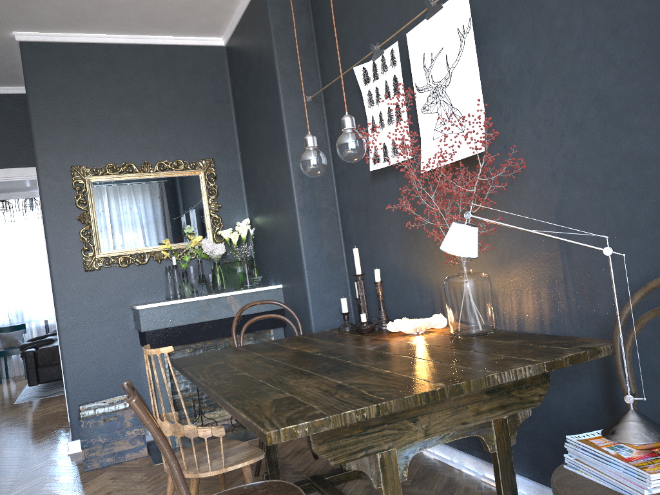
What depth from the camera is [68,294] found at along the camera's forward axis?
4096 mm

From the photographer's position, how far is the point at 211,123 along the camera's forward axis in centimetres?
458

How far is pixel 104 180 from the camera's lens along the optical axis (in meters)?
4.21

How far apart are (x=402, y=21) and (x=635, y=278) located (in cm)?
170

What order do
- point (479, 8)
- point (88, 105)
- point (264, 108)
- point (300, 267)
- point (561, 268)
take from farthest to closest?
point (88, 105) > point (264, 108) > point (300, 267) > point (479, 8) > point (561, 268)

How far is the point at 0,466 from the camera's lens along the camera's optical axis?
392 centimetres

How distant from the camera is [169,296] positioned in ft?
14.0

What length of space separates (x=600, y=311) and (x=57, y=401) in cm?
587

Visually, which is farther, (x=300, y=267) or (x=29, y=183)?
(x=29, y=183)

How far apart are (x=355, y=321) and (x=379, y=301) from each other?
99 cm

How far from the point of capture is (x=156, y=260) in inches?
170

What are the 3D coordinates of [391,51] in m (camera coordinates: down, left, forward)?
(-0.99, -0.30, 2.75)

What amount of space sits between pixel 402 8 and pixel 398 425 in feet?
6.82

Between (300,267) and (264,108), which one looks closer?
(300,267)

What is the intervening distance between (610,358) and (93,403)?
129 inches

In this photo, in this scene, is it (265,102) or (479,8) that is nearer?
(479,8)

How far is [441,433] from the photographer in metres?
1.63

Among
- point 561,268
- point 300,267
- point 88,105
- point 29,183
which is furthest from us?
point 29,183

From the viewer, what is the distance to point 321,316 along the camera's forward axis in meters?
3.66

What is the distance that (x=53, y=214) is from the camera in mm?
4092

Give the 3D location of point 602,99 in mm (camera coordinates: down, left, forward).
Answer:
(-501, -868, 1822)

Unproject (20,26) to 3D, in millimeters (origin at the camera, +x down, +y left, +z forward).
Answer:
(-1599, 2149, 3965)

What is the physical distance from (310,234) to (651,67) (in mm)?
2306
